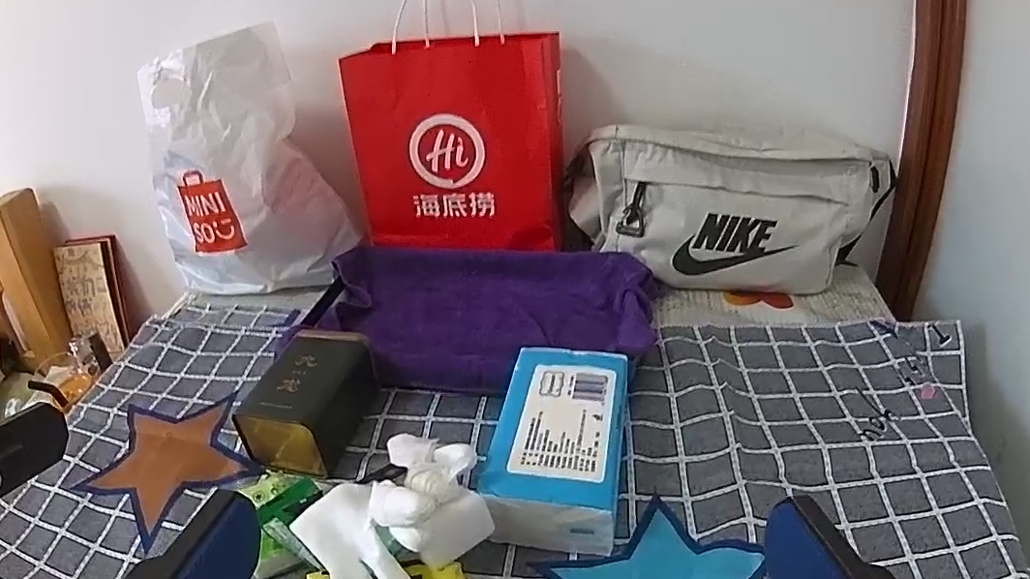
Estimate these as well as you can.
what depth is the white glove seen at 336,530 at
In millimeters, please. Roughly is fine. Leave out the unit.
356

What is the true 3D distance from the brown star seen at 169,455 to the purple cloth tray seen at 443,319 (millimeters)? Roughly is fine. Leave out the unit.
317

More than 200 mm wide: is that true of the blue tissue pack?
nope

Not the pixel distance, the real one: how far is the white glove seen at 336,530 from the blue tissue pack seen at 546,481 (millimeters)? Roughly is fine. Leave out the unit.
140

